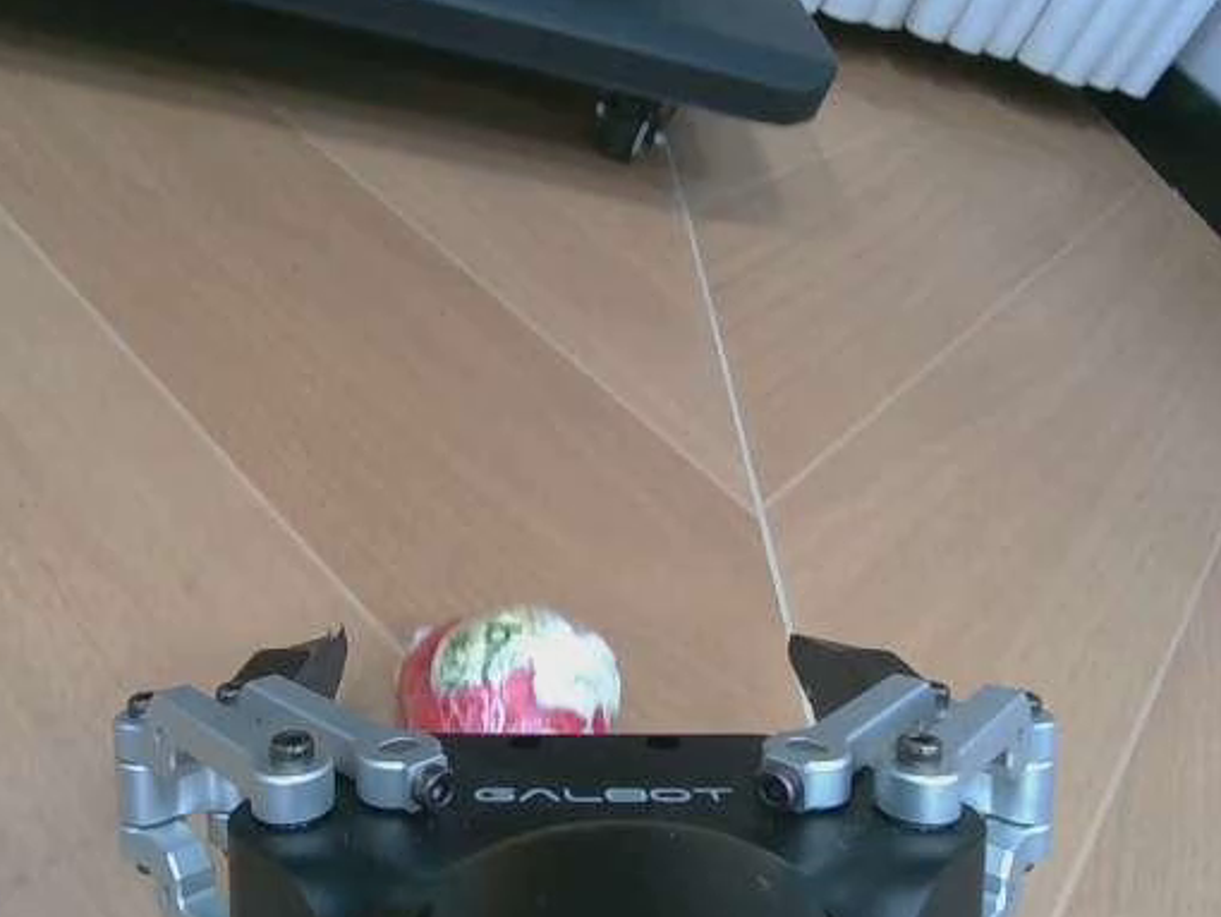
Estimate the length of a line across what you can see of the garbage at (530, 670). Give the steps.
Physical span ≈ 5.2 cm
Endpoints: (403, 670), (618, 670)
Span in pixels = 618 - 403 = 215 px
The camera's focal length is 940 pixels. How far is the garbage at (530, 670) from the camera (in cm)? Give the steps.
Depth = focal length · physical span / span in pixels = 940 · 5.2 / 215 = 22.7 cm
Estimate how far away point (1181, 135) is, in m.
0.714
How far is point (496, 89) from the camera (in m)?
0.513
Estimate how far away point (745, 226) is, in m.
0.488
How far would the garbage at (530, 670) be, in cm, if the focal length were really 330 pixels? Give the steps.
Depth = focal length · physical span / span in pixels = 330 · 5.2 / 215 = 8.0 cm
